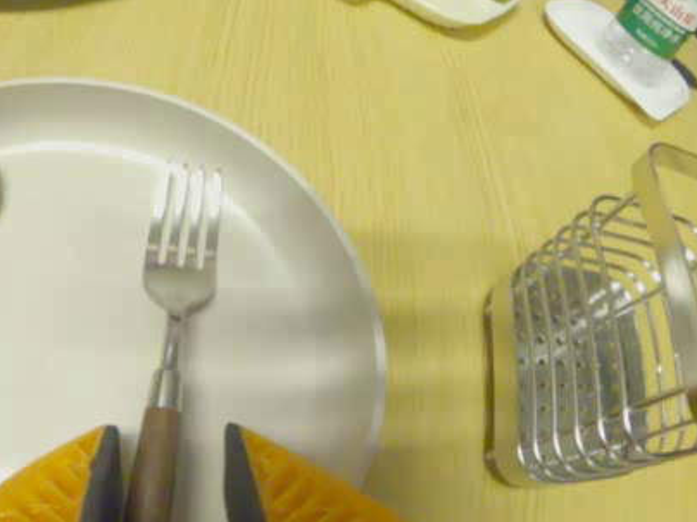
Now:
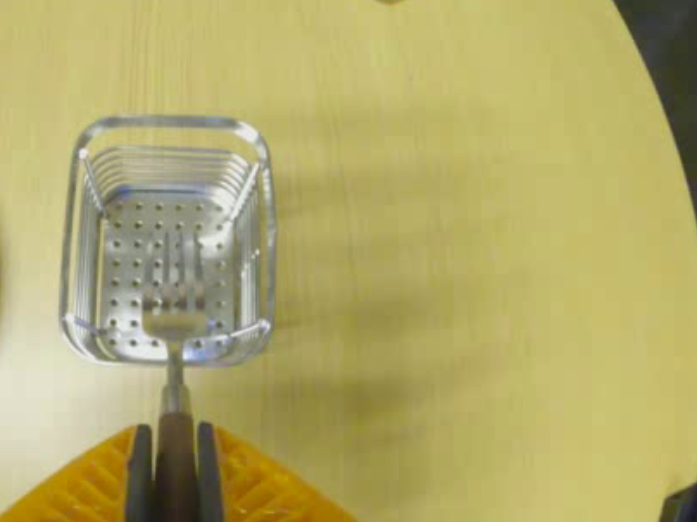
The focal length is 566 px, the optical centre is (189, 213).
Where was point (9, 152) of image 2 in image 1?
[336, 201]
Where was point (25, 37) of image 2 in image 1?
[334, 74]
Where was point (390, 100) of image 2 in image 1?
[669, 213]
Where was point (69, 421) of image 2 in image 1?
out of view
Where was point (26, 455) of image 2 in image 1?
out of view
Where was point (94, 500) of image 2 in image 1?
on the gripper
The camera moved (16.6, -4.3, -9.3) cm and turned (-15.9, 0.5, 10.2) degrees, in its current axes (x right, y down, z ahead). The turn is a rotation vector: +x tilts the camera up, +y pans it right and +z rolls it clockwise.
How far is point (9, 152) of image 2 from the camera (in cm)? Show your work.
Same point in image 1: (336, 201)
Lens distortion: too large to triangulate
Depth ≈ 33.2 cm
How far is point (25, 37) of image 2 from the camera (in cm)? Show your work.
Same point in image 1: (334, 74)
Lens distortion: too large to triangulate
Depth ≈ 35.6 cm
